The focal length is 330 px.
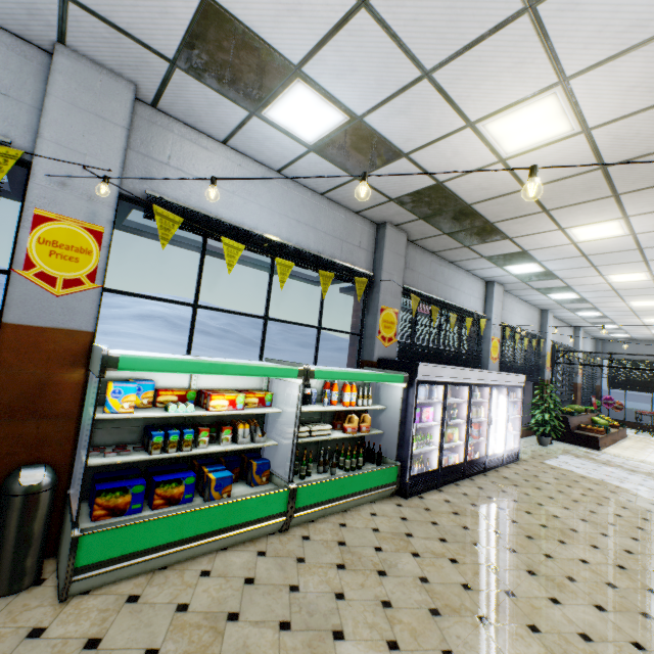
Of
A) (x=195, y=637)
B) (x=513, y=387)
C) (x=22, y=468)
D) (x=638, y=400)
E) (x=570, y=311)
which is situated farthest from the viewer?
(x=638, y=400)

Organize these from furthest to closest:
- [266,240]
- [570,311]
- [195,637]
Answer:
[570,311] → [266,240] → [195,637]

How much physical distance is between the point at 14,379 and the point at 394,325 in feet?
18.6

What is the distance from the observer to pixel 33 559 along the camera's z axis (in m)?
2.82

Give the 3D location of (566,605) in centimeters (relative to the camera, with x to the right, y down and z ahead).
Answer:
(243, 283, 332)

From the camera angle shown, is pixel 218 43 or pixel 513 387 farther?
pixel 513 387

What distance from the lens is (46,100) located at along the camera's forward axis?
124 inches

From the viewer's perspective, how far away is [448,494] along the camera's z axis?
5.92 metres

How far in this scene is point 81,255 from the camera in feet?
10.9

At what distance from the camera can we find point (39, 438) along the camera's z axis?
10.3ft

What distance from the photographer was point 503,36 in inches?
106

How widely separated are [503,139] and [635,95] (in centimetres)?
114

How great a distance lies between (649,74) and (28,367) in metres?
6.22

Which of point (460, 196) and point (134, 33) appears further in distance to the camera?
point (460, 196)

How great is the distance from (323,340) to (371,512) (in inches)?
2774

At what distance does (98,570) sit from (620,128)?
6652 mm

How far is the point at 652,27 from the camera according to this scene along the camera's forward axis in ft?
8.20

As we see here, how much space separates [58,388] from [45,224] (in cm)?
160

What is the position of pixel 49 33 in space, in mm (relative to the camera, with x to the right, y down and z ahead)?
(-2646, -2802, 3119)

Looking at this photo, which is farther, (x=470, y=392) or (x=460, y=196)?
(x=470, y=392)

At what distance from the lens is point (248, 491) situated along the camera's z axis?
13.2 feet

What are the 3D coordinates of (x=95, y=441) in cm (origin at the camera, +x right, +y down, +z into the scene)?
(-244, 121, 345)

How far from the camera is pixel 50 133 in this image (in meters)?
3.18
